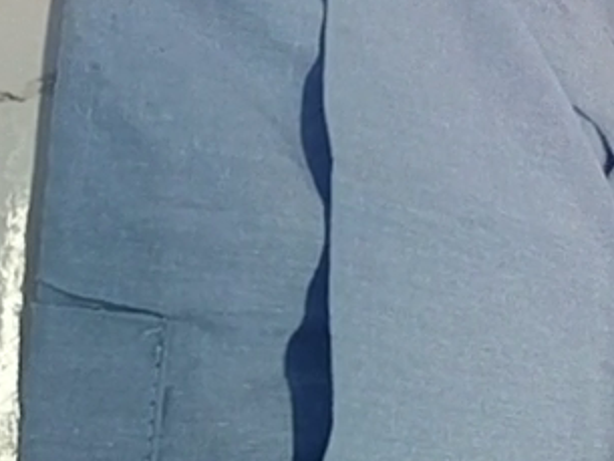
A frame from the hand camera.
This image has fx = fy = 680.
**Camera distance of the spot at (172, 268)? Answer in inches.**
~5 inches.

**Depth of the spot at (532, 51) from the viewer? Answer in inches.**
~7 inches.

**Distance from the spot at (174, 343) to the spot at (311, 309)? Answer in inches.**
~1 inch.

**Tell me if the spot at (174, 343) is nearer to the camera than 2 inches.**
No.

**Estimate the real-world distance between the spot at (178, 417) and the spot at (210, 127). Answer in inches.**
~2 inches.

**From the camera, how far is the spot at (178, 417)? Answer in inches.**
~5 inches.

